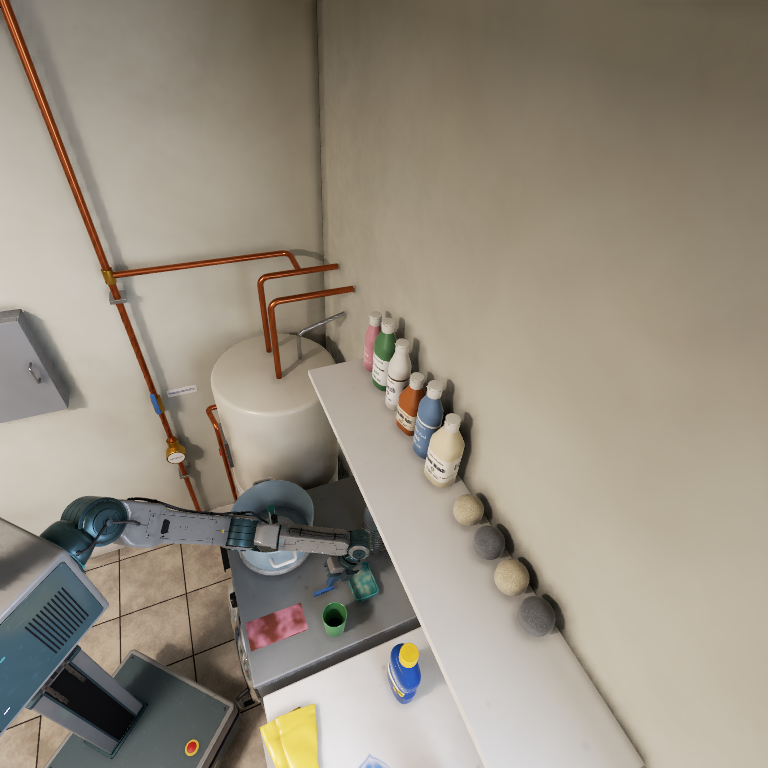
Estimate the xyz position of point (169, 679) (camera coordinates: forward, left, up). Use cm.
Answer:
(183.4, 85.6, -117.9)

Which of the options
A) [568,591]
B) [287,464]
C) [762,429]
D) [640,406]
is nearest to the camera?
[762,429]

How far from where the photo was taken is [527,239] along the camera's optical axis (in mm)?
722

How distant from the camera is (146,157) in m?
1.383

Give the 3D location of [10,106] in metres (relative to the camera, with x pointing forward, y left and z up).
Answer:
(1.194, 0.970, 0.721)

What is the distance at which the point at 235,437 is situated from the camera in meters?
1.716

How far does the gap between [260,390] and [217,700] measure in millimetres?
1241

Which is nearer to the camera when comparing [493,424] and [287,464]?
[493,424]

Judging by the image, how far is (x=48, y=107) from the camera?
1183mm

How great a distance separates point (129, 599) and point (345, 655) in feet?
4.671

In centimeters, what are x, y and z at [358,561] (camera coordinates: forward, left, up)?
(142.1, 7.9, -54.9)

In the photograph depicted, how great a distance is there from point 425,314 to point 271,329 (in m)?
0.623

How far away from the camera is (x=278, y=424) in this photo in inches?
63.69

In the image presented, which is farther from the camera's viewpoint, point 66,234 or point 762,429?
point 66,234

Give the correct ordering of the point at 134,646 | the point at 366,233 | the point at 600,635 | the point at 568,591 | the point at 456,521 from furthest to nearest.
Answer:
the point at 134,646 > the point at 366,233 > the point at 456,521 > the point at 568,591 > the point at 600,635

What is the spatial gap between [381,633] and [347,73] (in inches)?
64.71

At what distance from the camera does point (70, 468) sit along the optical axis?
2.018m

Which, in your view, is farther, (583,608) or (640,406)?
(583,608)

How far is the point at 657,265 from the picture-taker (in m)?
0.531

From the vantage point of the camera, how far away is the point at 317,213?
5.604 ft

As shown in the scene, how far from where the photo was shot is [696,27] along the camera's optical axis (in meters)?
0.439

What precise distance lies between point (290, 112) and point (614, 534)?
1477 mm

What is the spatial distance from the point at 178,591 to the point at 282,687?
1.166m
